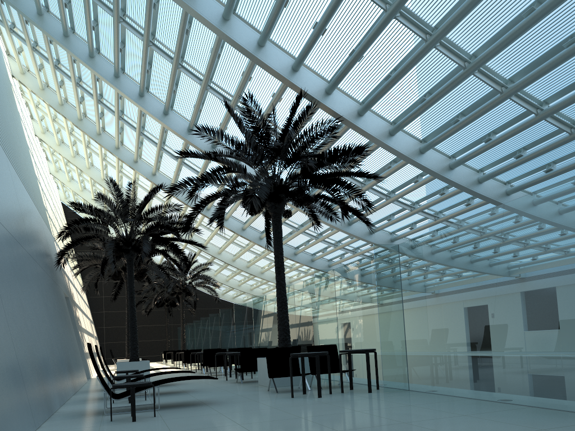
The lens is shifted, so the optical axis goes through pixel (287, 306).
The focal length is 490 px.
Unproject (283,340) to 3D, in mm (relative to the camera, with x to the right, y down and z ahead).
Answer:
(-99, 797, 11527)

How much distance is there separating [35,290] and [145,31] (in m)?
7.90

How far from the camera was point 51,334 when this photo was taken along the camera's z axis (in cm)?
1084

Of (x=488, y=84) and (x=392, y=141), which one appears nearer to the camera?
(x=488, y=84)

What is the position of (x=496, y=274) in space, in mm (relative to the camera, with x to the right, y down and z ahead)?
(2836, -432, 6637)

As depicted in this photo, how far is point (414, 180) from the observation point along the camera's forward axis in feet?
47.4

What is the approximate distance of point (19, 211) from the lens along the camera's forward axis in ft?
36.2

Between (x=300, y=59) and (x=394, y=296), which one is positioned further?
(x=300, y=59)

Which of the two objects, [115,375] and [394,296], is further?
[115,375]

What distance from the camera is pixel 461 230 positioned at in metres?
7.28

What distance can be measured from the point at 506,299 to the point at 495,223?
1058mm

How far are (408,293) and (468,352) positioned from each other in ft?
5.82

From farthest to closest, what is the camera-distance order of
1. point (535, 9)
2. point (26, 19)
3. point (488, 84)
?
point (26, 19) > point (488, 84) > point (535, 9)

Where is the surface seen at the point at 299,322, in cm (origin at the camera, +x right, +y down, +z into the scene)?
(33, 45, 1395)

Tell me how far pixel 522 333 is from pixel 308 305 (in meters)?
7.39

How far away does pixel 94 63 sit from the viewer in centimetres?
1614

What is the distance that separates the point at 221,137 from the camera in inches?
425

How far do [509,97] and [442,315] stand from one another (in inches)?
208

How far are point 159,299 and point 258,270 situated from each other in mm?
9332

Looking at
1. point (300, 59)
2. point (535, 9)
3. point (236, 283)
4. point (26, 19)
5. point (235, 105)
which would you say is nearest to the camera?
point (535, 9)

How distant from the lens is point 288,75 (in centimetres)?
1166

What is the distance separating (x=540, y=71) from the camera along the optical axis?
9072 mm

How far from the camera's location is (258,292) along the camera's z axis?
36297 mm
